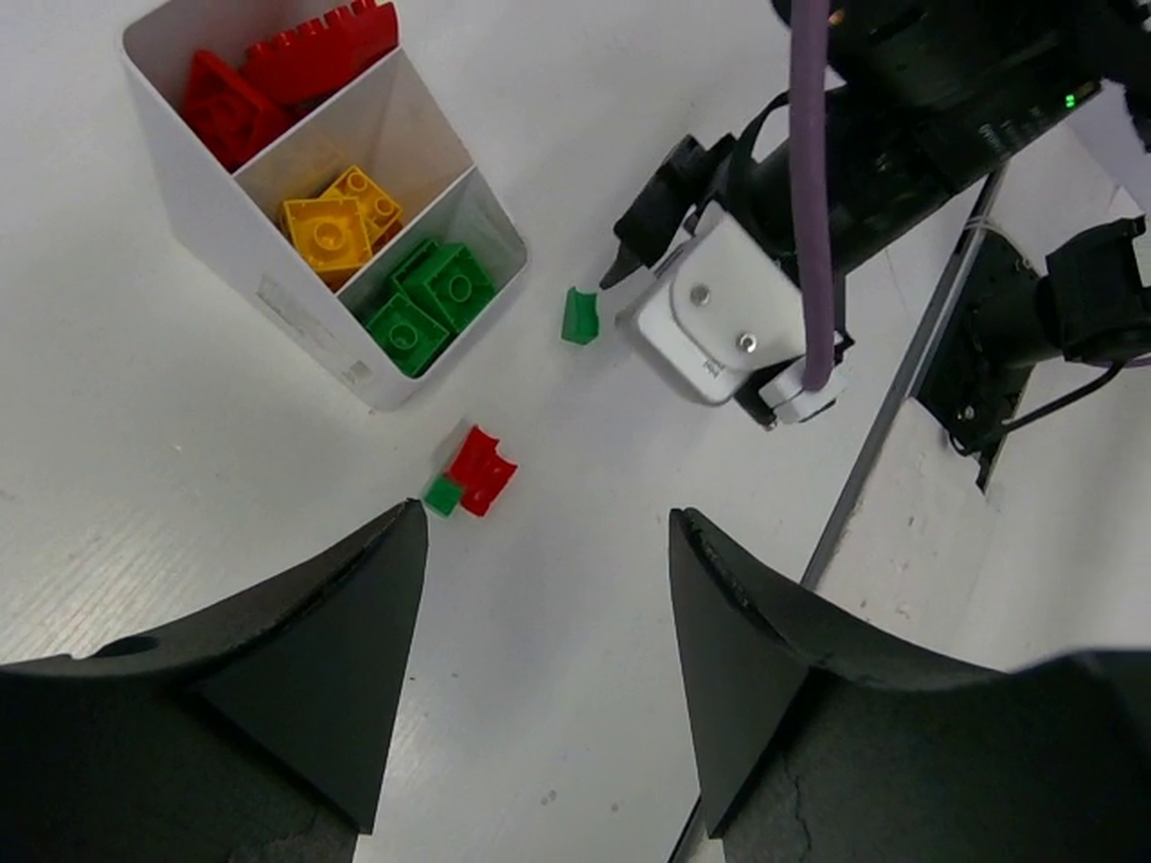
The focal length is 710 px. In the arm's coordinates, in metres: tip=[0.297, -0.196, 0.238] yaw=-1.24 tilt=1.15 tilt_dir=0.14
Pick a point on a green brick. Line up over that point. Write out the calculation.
Green brick: at (445, 495)
Spot straight below the gripper: (385, 563)
Error right in the image ≈ 0.026 m
Error up in the image ≈ 0.036 m
Image right, in the arm's axes = (cos(yaw), sin(yaw)) = (cos(-1.24), sin(-1.24)) = (0.325, -0.946)
Image up, in the arm's axes = (-sin(yaw), cos(yaw)) = (0.946, 0.325)
Move = error right × image right + error up × image up = 0.026 × (0.325, -0.946) + 0.036 × (0.946, 0.325) = (0.043, -0.013) m
Goal = tip + move = (0.297, -0.196) + (0.043, -0.013) = (0.340, -0.209) m
Distance to move = √(0.043² + (-0.013)²) = 0.045 m
Lined up before moving (within 0.02 m)? 0.045 ≥ 0.02, so no
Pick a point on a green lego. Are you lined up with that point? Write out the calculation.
Green lego: at (409, 337)
Spot straight below the gripper: (385, 563)
Error right in the image ≈ -0.003 m
Error up in the image ≈ 0.105 m
Image right, in the arm's axes = (cos(yaw), sin(yaw)) = (cos(-1.24), sin(-1.24)) = (0.325, -0.946)
Image up, in the arm's axes = (-sin(yaw), cos(yaw)) = (0.946, 0.325)
Move = error right × image right + error up × image up = -0.003 × (0.325, -0.946) + 0.105 × (0.946, 0.325) = (0.098, 0.037) m
Goal = tip + move = (0.297, -0.196) + (0.098, 0.037) = (0.395, -0.159) m
Distance to move = √(0.098² + 0.037²) = 0.105 m
Lined up (within 0.02 m)? 0.105 ≥ 0.02, so no
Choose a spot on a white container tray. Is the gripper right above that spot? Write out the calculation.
White container tray: at (385, 126)
Spot straight below the gripper: (385, 563)
Error right in the image ≈ -0.025 m
Error up in the image ≈ 0.200 m
Image right, in the arm's axes = (cos(yaw), sin(yaw)) = (cos(-1.24), sin(-1.24)) = (0.325, -0.946)
Image up, in the arm's axes = (-sin(yaw), cos(yaw)) = (0.946, 0.325)
Move = error right × image right + error up × image up = -0.025 × (0.325, -0.946) + 0.200 × (0.946, 0.325) = (0.181, 0.089) m
Goal = tip + move = (0.297, -0.196) + (0.181, 0.089) = (0.478, -0.107) m
Distance to move = √(0.181² + 0.089²) = 0.202 m
Lined up (within 0.02 m)? 0.202 ≥ 0.02, so no
